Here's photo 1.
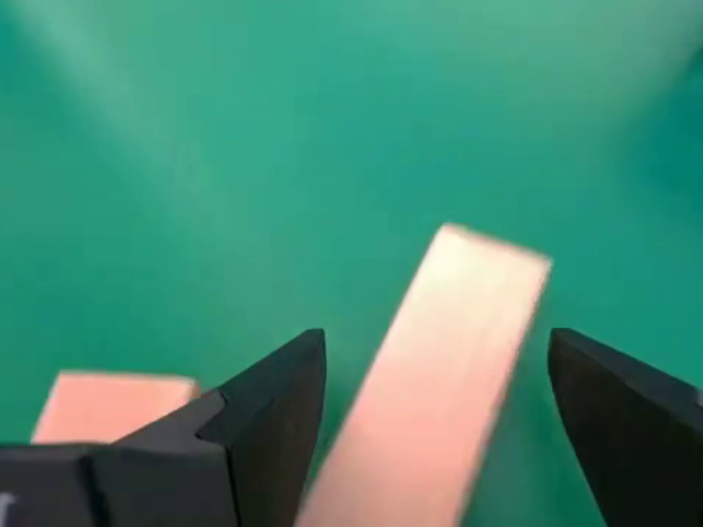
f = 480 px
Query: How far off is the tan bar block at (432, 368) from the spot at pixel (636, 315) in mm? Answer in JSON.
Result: {"answer_mm": 63}
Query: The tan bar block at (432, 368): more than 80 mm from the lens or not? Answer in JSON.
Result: {"answer": true}
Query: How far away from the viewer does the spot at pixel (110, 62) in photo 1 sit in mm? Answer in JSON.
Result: {"answer_mm": 201}
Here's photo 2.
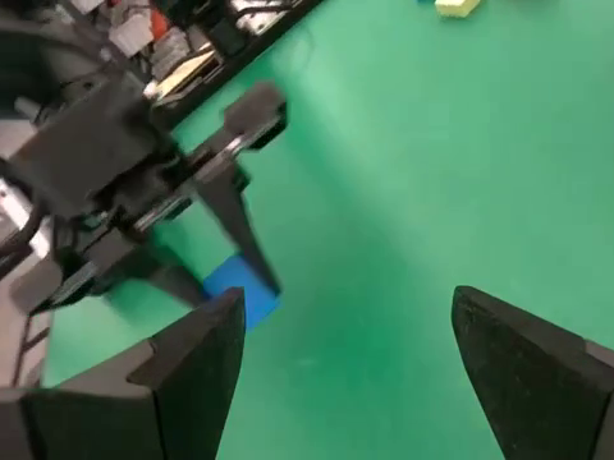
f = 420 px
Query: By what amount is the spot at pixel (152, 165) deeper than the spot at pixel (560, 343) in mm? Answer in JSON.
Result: {"answer_mm": 149}
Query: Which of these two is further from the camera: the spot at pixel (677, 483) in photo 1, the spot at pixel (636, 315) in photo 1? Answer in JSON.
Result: {"answer": "spot at pixel (636, 315) in photo 1"}
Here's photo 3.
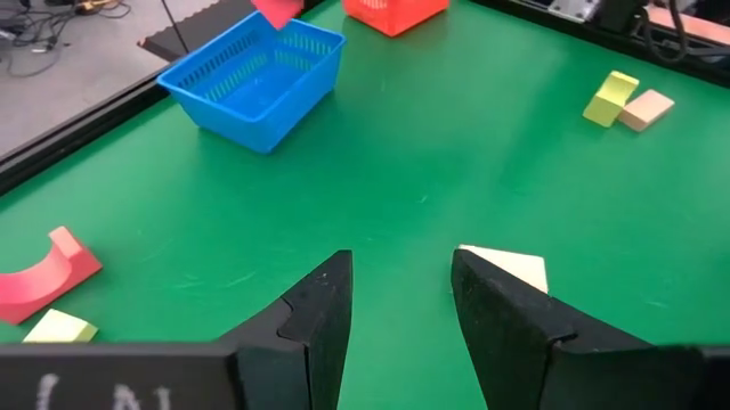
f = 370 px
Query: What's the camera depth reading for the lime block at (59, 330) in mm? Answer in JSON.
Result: {"answer_mm": 228}
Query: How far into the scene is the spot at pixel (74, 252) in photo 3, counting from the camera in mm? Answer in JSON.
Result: {"answer_mm": 248}
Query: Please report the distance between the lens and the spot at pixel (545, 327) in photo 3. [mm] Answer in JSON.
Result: {"answer_mm": 62}
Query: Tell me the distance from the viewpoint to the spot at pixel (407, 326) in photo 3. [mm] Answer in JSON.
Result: {"answer_mm": 259}
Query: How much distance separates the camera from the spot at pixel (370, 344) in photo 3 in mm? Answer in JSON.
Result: {"answer_mm": 250}
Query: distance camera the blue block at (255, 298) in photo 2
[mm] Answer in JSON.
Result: {"answer_mm": 242}
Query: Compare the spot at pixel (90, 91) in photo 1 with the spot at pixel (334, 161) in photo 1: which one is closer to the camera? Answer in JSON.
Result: {"answer": "spot at pixel (334, 161) in photo 1"}
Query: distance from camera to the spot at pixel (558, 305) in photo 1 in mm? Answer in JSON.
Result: {"answer_mm": 129}
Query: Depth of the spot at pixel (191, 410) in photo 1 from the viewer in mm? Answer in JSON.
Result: {"answer_mm": 68}
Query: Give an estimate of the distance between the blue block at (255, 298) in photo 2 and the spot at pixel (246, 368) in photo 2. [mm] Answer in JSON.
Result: {"answer_mm": 88}
